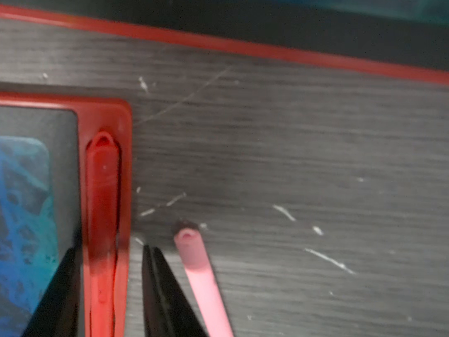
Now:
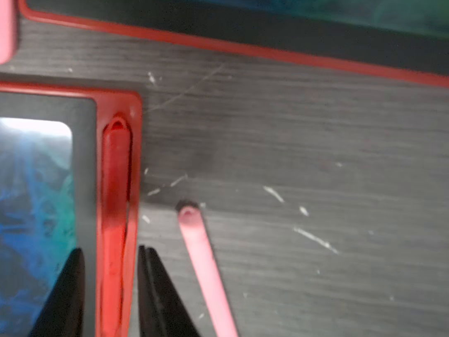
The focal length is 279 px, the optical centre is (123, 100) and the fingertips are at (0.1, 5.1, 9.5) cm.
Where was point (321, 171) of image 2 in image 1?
[340, 187]
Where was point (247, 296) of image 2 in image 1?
[251, 319]
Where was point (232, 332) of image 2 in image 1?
out of view
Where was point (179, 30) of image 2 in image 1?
[177, 27]
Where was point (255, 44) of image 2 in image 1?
[269, 43]
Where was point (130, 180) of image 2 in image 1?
[119, 202]
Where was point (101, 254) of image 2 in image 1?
[89, 282]
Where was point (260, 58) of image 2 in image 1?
[274, 60]
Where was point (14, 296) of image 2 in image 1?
out of view
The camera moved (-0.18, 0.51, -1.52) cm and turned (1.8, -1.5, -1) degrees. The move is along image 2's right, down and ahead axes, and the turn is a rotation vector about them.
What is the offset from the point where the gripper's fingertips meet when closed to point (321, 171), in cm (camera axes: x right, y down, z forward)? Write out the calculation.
In image 1: (340, 187)
Lens distortion: small
With the camera's turn undone = (340, 187) rotated by (-1.8, 1.5, 1) degrees = (353, 203)
Parallax in x = 353 − 321 = 32 px
Pixels from centre = 353 − 123 = 230 px
Depth = (focal length × move right − pixels from centre × move ahead) / parallax = (279 × (-0.18) − 230 × (-1.52)) / 32 = (-50.22 − (-349.6)) / 32 = 299.38 / 32 = 9.4 cm
Right of the camera ≈ 6.7 cm
Down from the camera ≈ 2.2 cm
From the fingertips = (right, down, depth) − fingertips = (6.7, 2.2, 9.4) − (0.1, 5.1, 9.5) = (6.6, -2.9, -0.1) cm
Between the fingers? no
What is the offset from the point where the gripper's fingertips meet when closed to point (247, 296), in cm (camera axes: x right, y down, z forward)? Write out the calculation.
In image 1: (251, 319)
Lens distortion: small
With the camera's turn undone = (251, 319) rotated by (-1.8, 1.5, 1) degrees = (259, 339)
Parallax in y = 339 − 296 = 43 px
Pixels from centre = 339 − 100 = 239 px
Depth = (focal length × move down − pixels from centre × move ahead) / parallax = (279 × 0.51 − 239 × (-1.52)) / 43 = (142.29 − (-363.28)) / 43 = 505.57 / 43 = 11.8 cm
Right of the camera ≈ 5.2 cm
Down from the camera ≈ 7.8 cm
From the fingertips = (right, down, depth) − fingertips = (5.2, 7.8, 11.8) − (0.1, 5.1, 9.5) = (5.1, 2.7, 2.3) cm
Between the fingers? no
